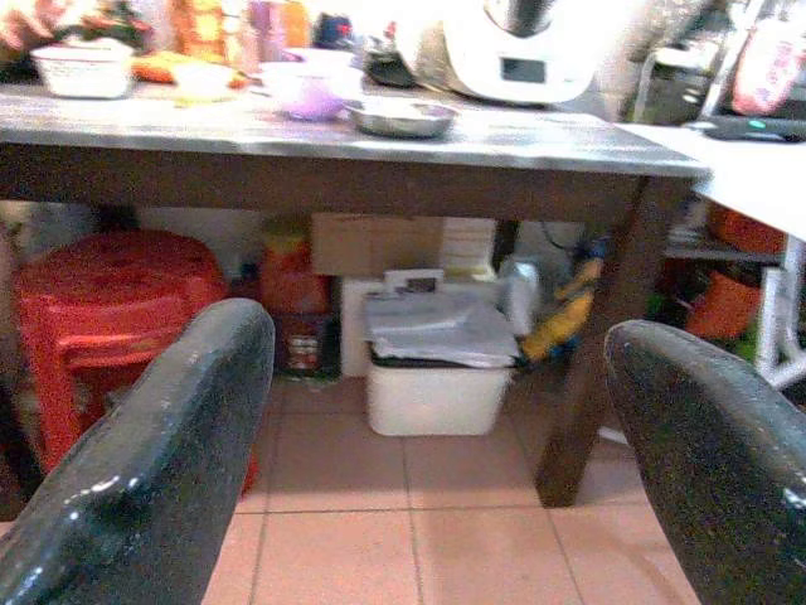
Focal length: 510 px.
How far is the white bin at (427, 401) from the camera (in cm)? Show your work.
True span ≈ 30.1 cm
Endpoints: (368, 399), (502, 404)
Span in pixels = √((502 − 368)² + (404 − 399)²) = 134 px
Depth = focal length × true span ÷ span in pixels = 510 × 30.1 ÷ 134 = 114.6 cm
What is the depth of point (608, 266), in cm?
79.1
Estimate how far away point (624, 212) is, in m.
0.712
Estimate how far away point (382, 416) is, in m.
1.148
